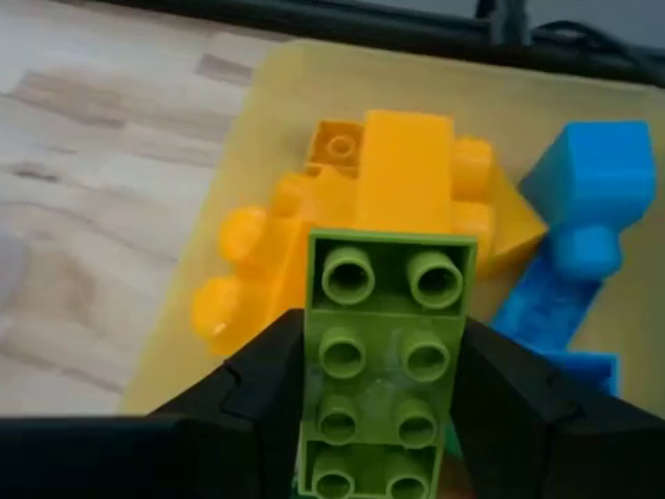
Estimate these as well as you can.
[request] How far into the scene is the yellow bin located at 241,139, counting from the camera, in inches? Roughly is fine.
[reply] 8in
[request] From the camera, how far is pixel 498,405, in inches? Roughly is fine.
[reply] 3in
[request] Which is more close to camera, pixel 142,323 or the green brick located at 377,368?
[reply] the green brick located at 377,368
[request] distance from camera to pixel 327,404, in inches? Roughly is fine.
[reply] 4in
